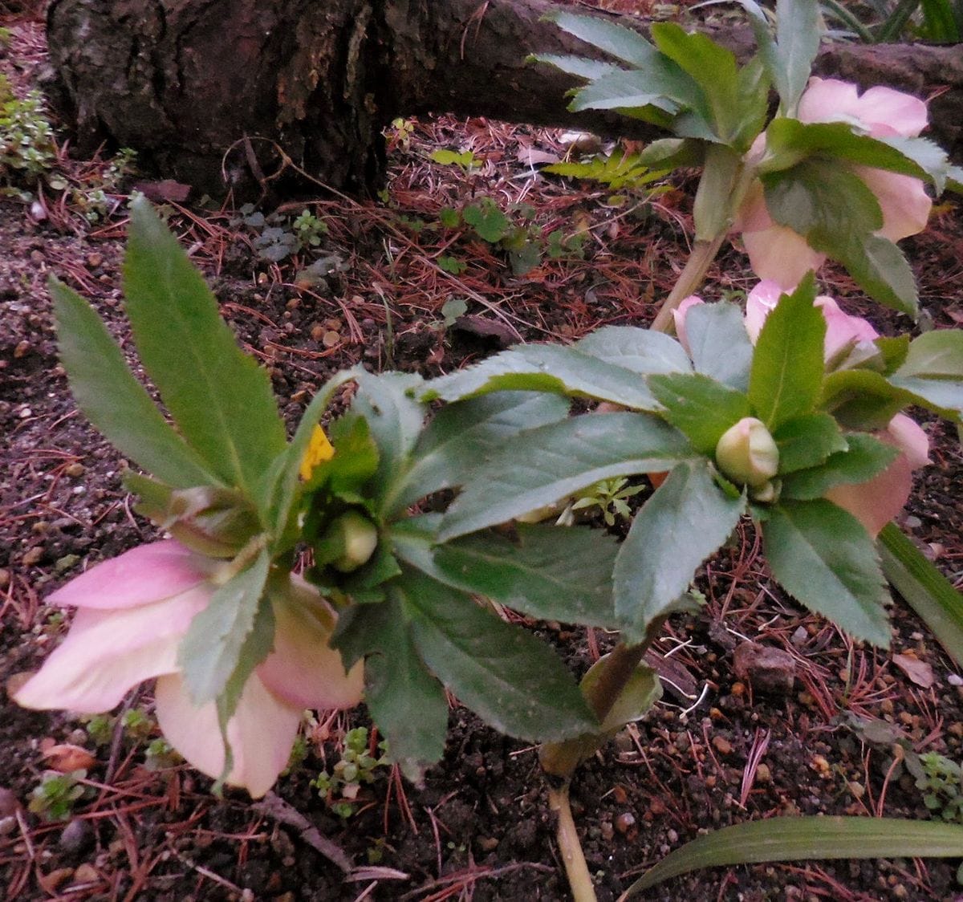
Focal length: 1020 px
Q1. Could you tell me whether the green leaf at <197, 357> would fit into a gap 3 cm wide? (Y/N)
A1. Y

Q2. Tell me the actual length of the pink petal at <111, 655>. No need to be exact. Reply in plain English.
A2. close to 4 cm

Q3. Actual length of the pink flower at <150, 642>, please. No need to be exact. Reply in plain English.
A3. Looks like 6 cm.

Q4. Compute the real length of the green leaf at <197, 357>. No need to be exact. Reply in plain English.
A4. It measures roughly 6 cm.

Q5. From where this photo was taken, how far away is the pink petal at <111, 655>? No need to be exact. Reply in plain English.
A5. 19 cm or so.

